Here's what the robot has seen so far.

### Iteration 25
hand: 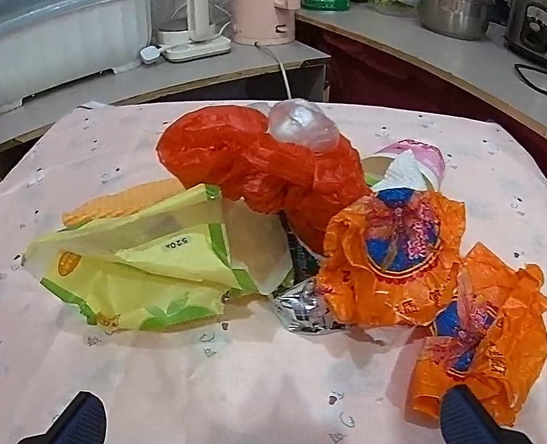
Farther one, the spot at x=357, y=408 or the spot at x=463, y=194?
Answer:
the spot at x=463, y=194
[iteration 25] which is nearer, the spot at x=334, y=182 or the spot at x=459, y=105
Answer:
the spot at x=334, y=182
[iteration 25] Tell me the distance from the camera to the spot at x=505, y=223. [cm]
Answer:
about 35.7 centimeters

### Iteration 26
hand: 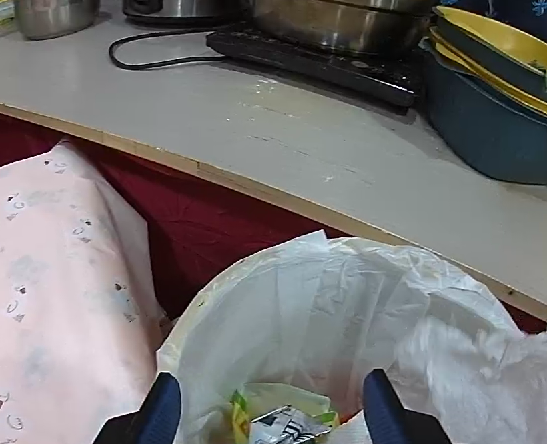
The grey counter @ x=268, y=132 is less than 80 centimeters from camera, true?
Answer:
yes
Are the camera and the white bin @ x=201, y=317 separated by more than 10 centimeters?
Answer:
yes
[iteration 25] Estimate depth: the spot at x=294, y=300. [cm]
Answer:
about 25.5 centimeters
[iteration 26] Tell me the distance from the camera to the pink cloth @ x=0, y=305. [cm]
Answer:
about 24.9 centimeters
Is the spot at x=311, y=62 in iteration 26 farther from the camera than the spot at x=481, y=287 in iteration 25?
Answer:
yes
